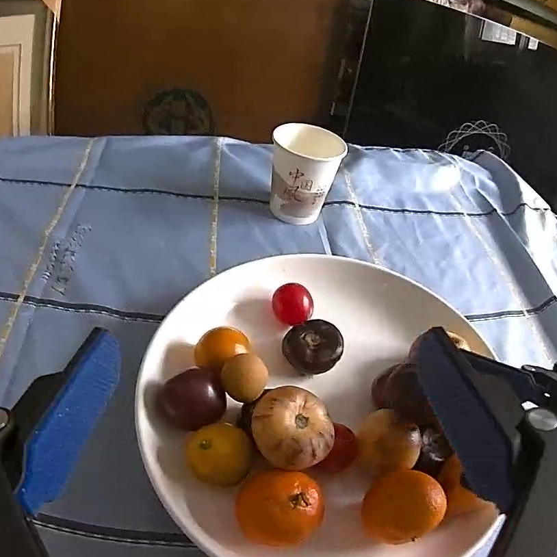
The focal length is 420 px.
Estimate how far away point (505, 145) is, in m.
1.268
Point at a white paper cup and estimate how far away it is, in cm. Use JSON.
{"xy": [307, 174], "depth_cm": 38.5}
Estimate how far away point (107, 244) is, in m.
0.359
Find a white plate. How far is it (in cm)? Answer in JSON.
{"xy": [376, 299], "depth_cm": 33.2}
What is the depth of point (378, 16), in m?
1.028
